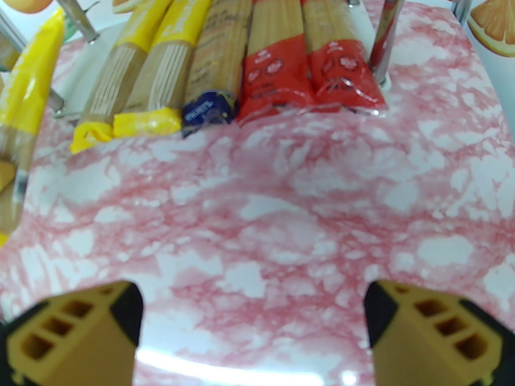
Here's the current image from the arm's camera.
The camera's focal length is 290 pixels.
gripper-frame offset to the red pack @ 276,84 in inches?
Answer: 0.8 right / 1.4 up / 7.8 forward
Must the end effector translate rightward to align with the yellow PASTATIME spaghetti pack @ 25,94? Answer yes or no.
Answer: No.
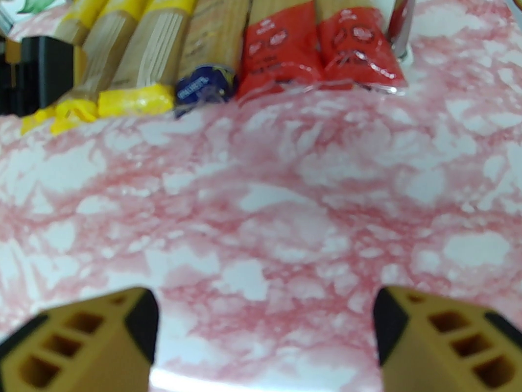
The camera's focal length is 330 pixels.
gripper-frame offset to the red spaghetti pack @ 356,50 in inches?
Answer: 2.8 right / 1.6 up / 8.0 forward
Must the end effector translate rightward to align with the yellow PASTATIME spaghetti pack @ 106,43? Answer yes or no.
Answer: No.
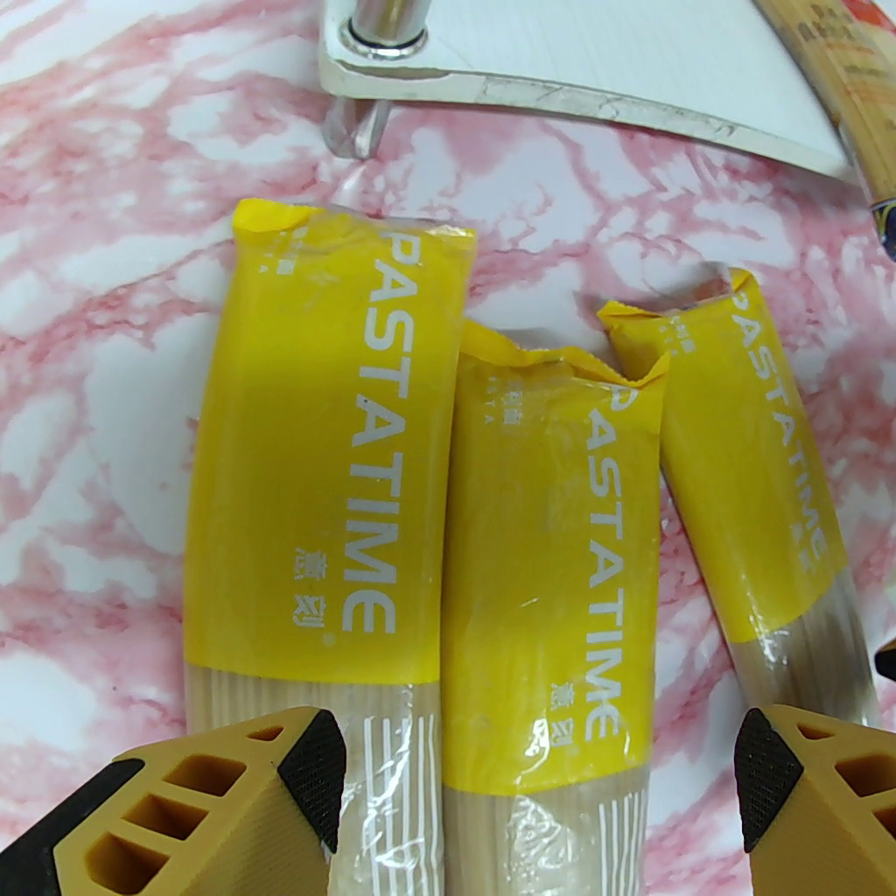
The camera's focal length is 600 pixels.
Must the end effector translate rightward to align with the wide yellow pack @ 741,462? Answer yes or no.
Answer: Yes.
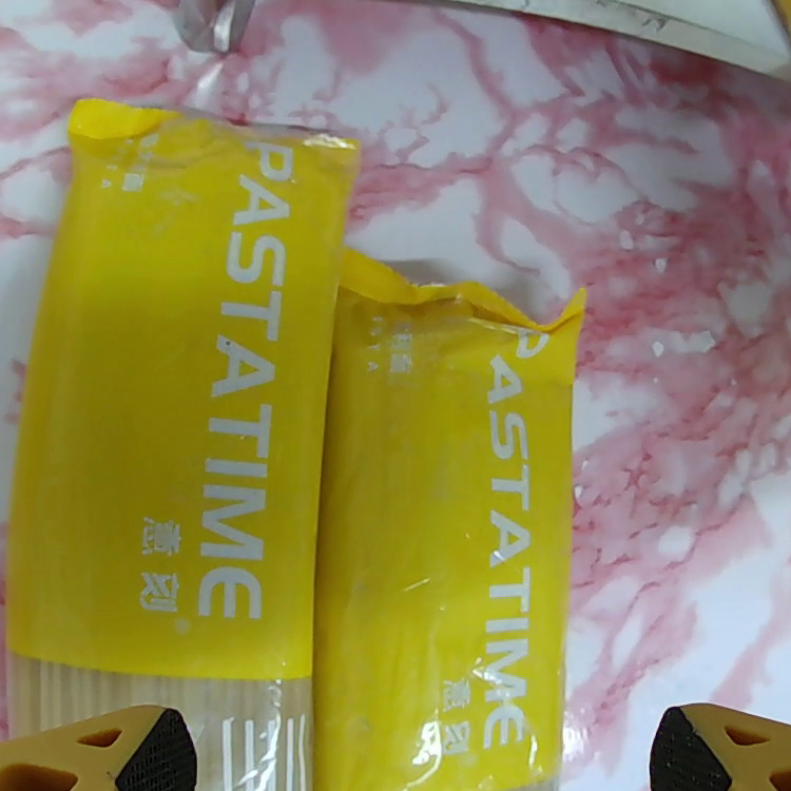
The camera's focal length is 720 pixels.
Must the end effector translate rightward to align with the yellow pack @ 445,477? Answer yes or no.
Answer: Yes.
